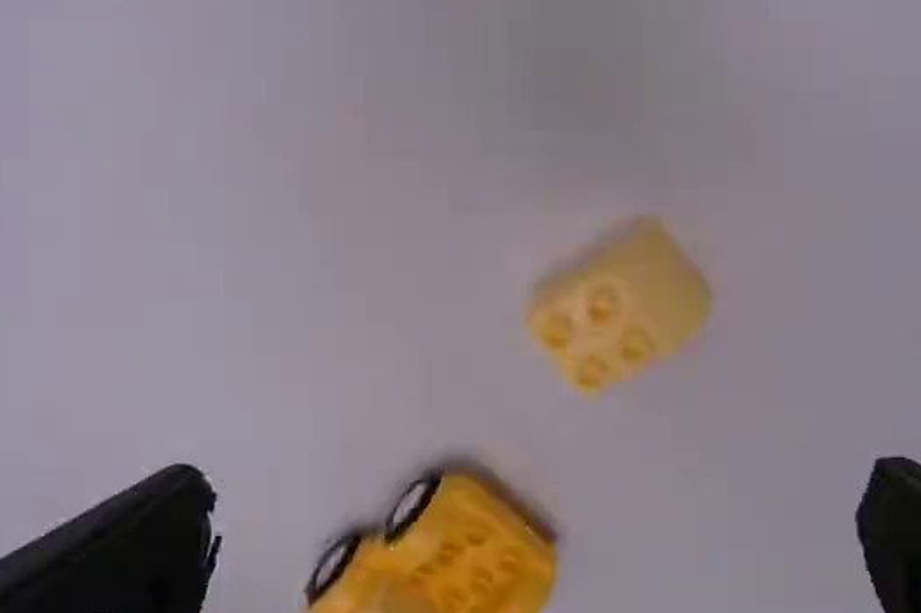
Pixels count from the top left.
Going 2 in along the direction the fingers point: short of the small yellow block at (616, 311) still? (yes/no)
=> Yes.
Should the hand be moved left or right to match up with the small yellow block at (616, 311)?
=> Right.
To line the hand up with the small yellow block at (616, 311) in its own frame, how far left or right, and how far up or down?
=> 0.9 in right, 1.1 in down.
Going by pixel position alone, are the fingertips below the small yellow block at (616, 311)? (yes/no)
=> Yes.
